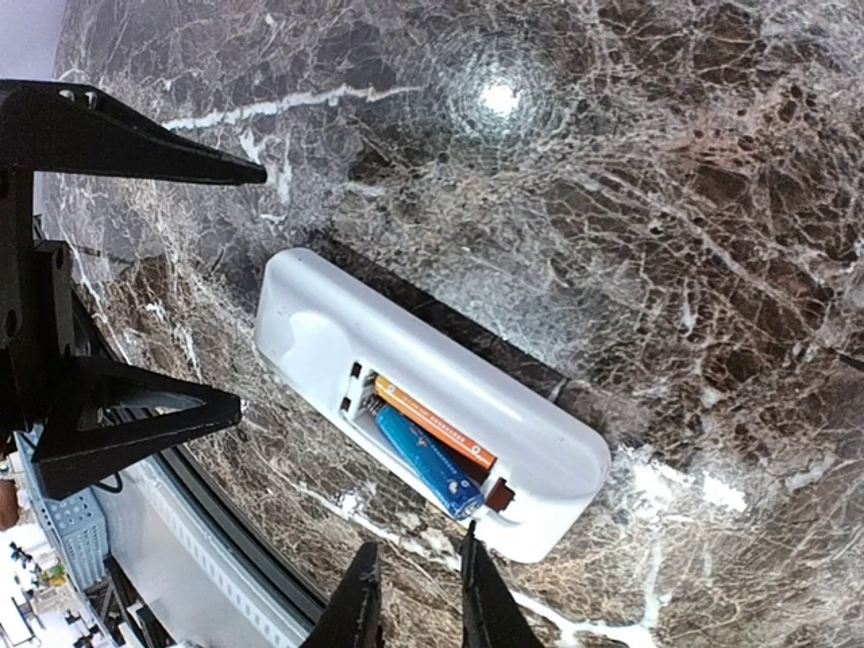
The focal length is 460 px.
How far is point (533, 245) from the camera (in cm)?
12.1
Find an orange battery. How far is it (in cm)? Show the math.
Pixel: (439, 428)
Edges: (375, 382), (491, 465)
Span in the image = sqrt((491 - 375)^2 + (465 - 382)^2) = 143 px
Real span: about 4.2 cm
Depth = focal length * real span / span in the image = 460 * 4.2 / 143 = 13.5 cm
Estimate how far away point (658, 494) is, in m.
0.113
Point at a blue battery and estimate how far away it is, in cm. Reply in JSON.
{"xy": [419, 448], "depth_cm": 12.9}
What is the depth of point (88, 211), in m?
0.314
